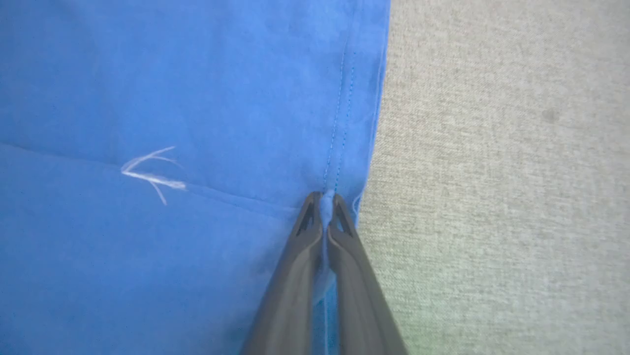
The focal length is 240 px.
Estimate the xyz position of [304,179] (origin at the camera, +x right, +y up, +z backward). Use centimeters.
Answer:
(-0.5, -0.1, -10.0)

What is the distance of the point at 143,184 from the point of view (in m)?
0.095

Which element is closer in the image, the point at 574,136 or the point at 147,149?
the point at 147,149

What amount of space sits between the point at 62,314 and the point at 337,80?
0.143m

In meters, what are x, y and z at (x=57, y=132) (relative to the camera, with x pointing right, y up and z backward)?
(-0.110, 0.019, -0.099)

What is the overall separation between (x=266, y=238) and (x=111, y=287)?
5.9cm

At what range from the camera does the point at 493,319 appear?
0.318 ft

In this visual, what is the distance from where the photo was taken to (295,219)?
96 millimetres

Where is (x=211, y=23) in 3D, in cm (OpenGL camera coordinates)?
(-5.0, 7.3, -11.5)

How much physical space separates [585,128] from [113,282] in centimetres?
22.8

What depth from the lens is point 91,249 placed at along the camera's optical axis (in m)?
0.089

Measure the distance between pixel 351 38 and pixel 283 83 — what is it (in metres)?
0.042

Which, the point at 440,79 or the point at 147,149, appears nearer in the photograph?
the point at 147,149

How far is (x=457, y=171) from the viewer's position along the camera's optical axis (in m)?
0.110

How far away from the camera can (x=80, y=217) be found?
0.299ft

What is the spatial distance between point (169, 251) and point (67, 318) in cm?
4.4

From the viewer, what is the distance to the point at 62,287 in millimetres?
86

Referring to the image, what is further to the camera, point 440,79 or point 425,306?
point 440,79

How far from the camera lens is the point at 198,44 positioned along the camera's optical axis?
112 millimetres

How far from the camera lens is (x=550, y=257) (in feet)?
0.342

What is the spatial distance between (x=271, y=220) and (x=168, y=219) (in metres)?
0.040
